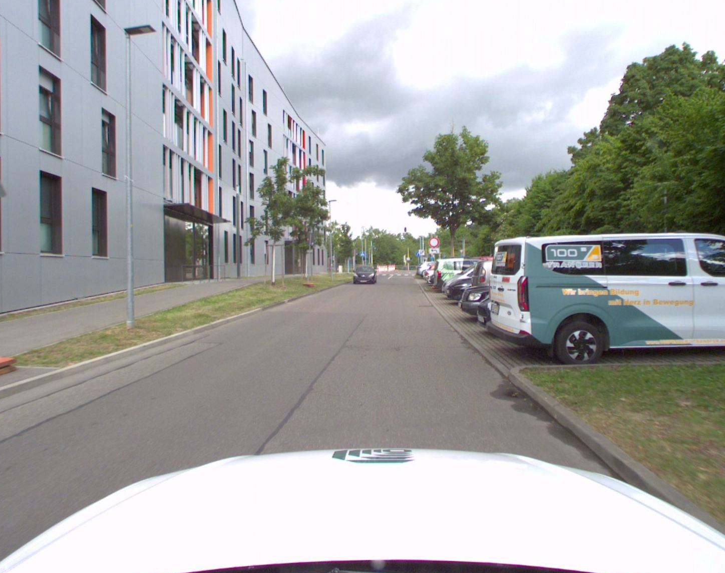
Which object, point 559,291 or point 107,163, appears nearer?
point 559,291

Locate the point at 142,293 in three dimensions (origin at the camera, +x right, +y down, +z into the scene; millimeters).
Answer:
(-7733, 226, 17209)

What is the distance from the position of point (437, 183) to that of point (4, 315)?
67.1 feet

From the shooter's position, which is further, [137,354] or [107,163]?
[107,163]

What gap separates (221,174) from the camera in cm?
3268

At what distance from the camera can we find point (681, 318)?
714cm

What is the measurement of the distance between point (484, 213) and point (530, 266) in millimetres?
20389

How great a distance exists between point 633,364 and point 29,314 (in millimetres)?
12818

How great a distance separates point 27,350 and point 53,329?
1893 millimetres

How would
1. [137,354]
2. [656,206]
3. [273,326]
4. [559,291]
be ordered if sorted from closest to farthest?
[559,291] → [137,354] → [273,326] → [656,206]

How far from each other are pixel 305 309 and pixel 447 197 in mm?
13186

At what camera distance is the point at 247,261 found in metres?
40.9

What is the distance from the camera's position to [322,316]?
46.9 ft

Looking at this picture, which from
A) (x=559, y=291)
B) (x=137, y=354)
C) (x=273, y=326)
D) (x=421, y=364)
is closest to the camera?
(x=559, y=291)

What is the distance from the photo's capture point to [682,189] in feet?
54.4

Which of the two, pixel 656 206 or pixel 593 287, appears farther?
pixel 656 206

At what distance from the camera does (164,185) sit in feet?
71.6

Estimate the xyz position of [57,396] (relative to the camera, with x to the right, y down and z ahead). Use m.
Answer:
(-3.56, 1.26, 5.76)

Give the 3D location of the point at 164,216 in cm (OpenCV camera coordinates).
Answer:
(-902, -316, 2210)

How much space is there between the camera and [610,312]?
714 cm

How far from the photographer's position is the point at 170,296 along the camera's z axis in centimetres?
1657

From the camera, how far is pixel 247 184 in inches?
1607

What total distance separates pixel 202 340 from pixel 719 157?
498 inches
